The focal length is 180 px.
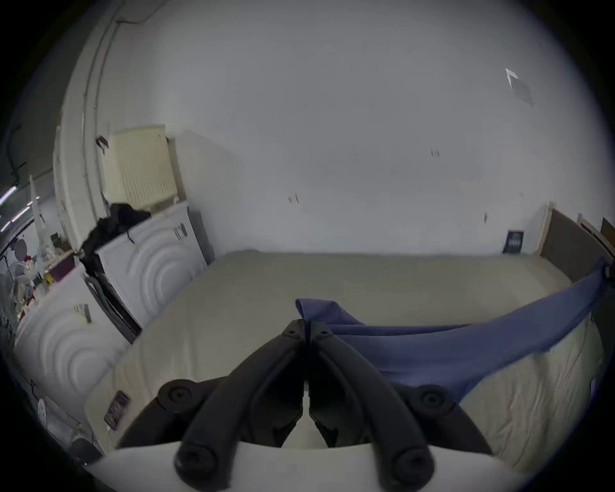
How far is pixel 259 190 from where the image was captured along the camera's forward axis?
2.779 feet

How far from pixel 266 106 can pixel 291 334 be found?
2.910ft

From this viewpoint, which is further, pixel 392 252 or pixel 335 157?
pixel 392 252

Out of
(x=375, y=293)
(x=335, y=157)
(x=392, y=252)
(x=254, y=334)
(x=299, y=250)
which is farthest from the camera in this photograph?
(x=299, y=250)

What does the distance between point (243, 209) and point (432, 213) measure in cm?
93.9

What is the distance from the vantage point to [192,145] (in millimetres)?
799

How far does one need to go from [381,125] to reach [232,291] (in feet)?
2.931

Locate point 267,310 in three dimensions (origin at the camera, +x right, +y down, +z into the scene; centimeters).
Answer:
(-13.3, 21.0, 56.0)

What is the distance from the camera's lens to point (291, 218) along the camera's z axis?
87.7 centimetres

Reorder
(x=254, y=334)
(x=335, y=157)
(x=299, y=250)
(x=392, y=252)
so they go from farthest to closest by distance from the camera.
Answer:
(x=299, y=250) → (x=392, y=252) → (x=335, y=157) → (x=254, y=334)

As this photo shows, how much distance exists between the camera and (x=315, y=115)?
627 millimetres

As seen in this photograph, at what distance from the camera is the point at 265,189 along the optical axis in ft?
2.750

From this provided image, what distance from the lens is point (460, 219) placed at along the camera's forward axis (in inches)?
26.07

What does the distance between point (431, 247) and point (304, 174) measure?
0.700 meters

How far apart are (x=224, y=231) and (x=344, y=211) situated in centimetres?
70.8

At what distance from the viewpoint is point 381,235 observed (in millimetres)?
806

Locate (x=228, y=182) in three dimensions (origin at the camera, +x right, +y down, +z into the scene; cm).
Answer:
(-41.8, -33.9, 86.3)

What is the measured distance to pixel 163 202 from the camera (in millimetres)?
795

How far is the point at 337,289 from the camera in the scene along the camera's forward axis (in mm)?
628

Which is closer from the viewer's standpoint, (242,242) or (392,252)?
(392,252)

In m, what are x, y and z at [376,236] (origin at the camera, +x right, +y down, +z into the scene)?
(0.323, -0.049, 0.813)

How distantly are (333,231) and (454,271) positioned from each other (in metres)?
0.583

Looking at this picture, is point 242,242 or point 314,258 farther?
point 242,242
